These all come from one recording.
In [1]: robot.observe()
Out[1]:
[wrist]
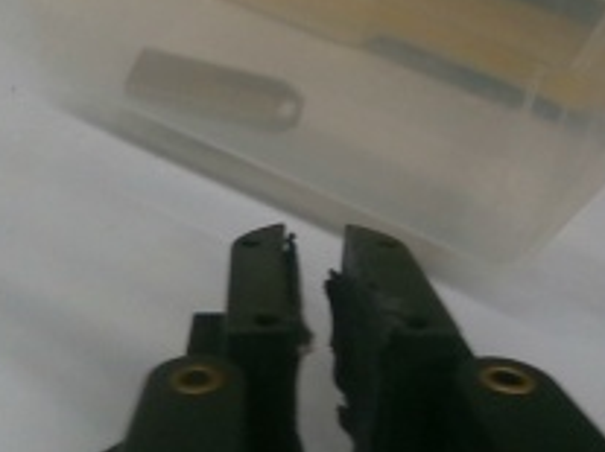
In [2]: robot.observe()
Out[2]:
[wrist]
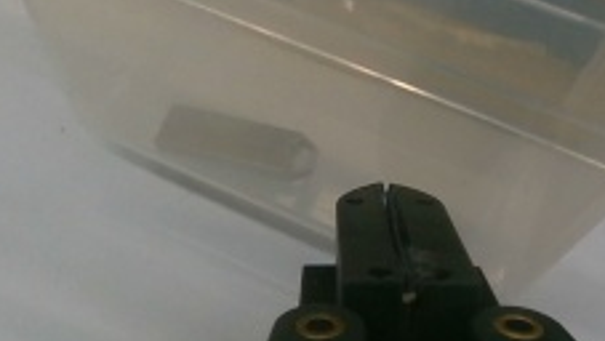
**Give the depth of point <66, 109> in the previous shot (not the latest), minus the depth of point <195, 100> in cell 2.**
3.5 cm

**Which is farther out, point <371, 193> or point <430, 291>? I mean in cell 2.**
point <371, 193>

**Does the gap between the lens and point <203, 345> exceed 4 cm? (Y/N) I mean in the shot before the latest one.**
Y

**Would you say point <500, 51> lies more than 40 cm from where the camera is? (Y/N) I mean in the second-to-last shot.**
N

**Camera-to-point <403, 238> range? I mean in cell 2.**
8.9 cm

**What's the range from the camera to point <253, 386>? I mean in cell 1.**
7.5 cm

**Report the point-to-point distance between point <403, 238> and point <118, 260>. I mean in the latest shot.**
8.9 cm

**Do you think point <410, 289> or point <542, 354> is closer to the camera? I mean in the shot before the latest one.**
point <410, 289>

